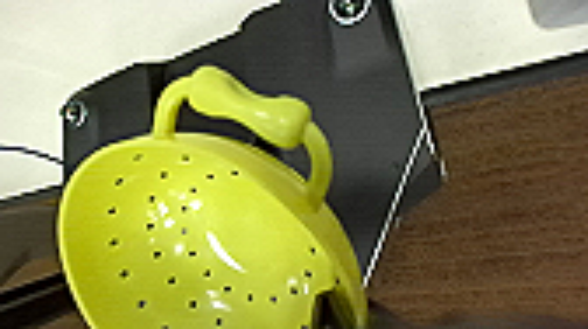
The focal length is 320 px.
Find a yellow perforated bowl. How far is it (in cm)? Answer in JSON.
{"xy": [204, 246], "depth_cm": 16.0}
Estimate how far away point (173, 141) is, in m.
0.132
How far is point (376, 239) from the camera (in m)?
0.376
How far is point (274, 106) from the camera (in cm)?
12.2
